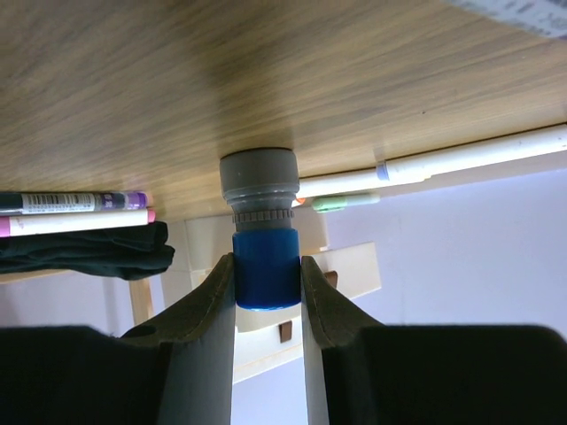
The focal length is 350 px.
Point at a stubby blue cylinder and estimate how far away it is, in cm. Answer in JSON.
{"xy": [267, 254], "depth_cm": 13.2}
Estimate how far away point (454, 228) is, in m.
0.667
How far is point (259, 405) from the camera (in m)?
0.862
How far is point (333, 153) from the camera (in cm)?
16.5
